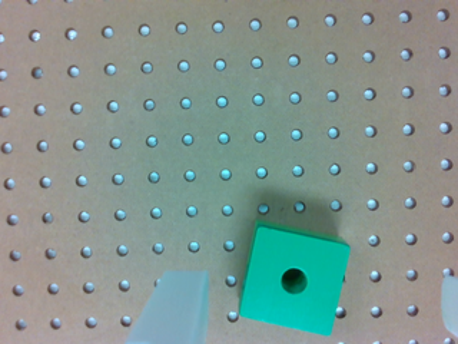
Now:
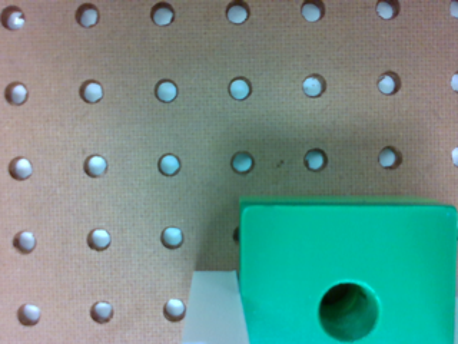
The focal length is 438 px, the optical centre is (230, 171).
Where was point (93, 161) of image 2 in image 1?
[190, 208]
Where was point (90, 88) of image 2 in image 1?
[189, 173]
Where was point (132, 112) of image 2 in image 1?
[209, 185]
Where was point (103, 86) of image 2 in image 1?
[195, 173]
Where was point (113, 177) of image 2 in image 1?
[200, 216]
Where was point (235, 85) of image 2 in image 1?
[259, 170]
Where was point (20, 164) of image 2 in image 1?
[156, 211]
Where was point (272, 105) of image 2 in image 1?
[277, 180]
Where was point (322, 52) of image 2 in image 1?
[302, 155]
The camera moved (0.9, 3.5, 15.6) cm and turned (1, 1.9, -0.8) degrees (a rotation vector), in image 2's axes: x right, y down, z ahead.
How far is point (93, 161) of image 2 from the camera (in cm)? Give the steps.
Same point in image 1: (190, 208)
Lens distortion: small
Corrected for the turn = (190, 208) rotated by (-1, -1.9, 0.8) degrees = (175, 215)
Parallax in x = 175 - 93 = 82 px
Pixels from centre = 175 - 230 = -55 px
Depth = (focal length × move right - pixels from centre × move ahead) / parallax = (438 × 0.9 - (-55) × 15.6) / 82 = (394.2 - (-858)) / 82 = 1252.2 / 82 = 15.3 cm
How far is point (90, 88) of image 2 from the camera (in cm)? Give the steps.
Same point in image 1: (189, 173)
Lens distortion: small
Corrected for the turn = (189, 173) rotated by (-1, -1.9, 0.8) degrees = (174, 180)
Parallax in y = 180 - 88 = 92 px
Pixels from centre = 180 - 171 = 9 px
Depth = (focal length × move down - pixels from centre × move ahead) / parallax = (438 × 3.5 - 9 × 15.6) / 92 = (1533 - 140.4) / 92 = 1392.6 / 92 = 15.1 cm
